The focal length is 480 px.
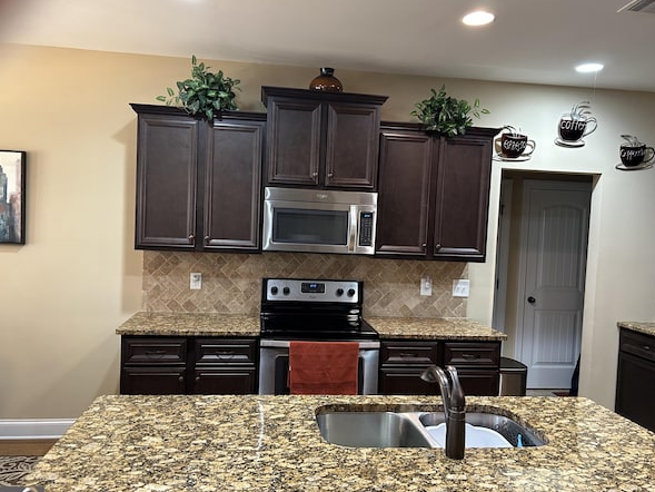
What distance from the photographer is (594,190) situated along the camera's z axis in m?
3.96

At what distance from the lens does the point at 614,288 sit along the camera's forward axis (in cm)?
392

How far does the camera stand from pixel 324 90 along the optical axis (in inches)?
126

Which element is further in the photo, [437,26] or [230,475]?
[437,26]

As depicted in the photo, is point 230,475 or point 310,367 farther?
point 310,367

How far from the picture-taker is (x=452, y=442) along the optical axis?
130 centimetres

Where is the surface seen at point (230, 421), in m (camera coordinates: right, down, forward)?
(-0.31, 0.55, 1.51)

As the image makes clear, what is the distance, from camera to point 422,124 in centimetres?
336

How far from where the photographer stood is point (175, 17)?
8.93 ft

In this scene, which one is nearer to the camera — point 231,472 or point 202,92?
point 231,472

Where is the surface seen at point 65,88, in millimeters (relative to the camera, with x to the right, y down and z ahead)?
(-1848, -1108, 3351)

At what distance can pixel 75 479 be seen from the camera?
111cm

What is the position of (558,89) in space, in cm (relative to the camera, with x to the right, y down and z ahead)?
(182, -123, 380)

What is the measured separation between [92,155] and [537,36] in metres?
3.01

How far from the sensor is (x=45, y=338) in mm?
3411

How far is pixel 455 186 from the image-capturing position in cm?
339

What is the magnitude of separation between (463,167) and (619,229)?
1.55 m

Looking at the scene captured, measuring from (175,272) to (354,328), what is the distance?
54.3 inches

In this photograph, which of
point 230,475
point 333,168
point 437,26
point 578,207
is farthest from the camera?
point 578,207

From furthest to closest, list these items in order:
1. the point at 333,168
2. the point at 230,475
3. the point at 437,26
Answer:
the point at 333,168, the point at 437,26, the point at 230,475

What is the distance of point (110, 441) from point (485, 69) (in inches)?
130

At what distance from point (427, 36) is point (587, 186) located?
3062 mm

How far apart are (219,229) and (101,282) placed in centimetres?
101
